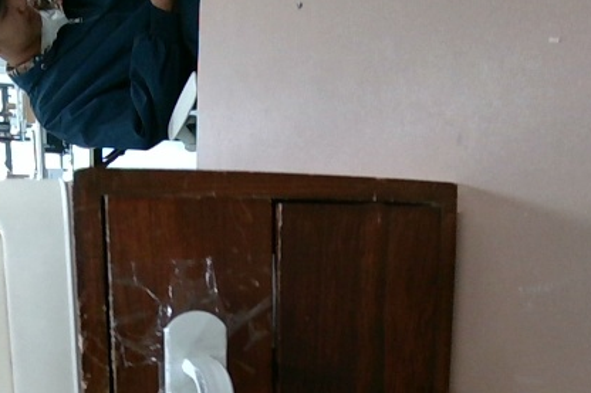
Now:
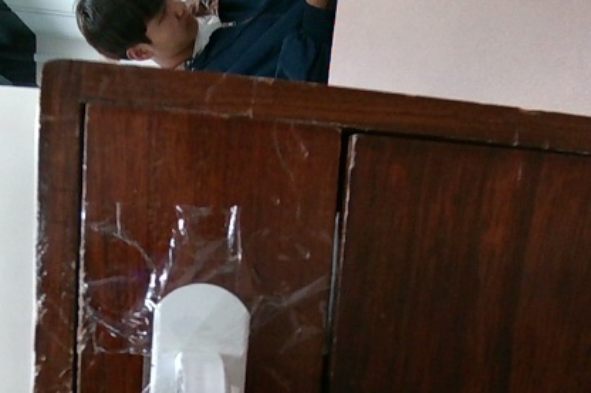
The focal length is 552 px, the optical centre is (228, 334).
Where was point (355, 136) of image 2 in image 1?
[281, 204]
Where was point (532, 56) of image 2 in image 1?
[370, 117]
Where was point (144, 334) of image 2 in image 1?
[157, 349]
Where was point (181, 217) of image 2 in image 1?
[176, 268]
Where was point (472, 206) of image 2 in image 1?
[353, 242]
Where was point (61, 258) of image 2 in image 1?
[96, 304]
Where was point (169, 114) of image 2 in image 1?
[162, 199]
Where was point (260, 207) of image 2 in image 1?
[225, 256]
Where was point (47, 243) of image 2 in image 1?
[85, 295]
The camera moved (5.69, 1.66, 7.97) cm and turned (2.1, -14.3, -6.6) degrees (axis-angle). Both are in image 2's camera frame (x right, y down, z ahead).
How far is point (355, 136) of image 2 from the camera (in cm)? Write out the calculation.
Same point in image 1: (281, 204)
Lens distortion: small
Corrected for the turn = (281, 204) rotated by (-2.1, 14.3, 6.6) degrees = (440, 234)
Disparity in y = 234 − 136 = 98 px
Pixels from centre = 234 − 334 = -100 px
Depth = (focal length × move down − pixels from centre × move ahead) / disparity = (552 × 1.66 − (-100) × 7.97) / 98 = (916.32 − (-797)) / 98 = 1713.32 / 98 = 17.5 cm
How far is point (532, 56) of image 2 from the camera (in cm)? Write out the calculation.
Same point in image 1: (370, 117)
Lens distortion: small
Corrected for the turn = (370, 117) rotated by (-2.1, 14.3, 6.6) degrees = (553, 146)
Disparity in y = 146 − 56 = 90 px
Pixels from centre = 146 − 334 = -188 px
Depth = (focal length × move down − pixels from centre × move ahead) / disparity = (552 × 1.66 − (-188) × 7.97) / 90 = (916.32 − (-1498.36)) / 90 = 2414.68 / 90 = 26.8 cm
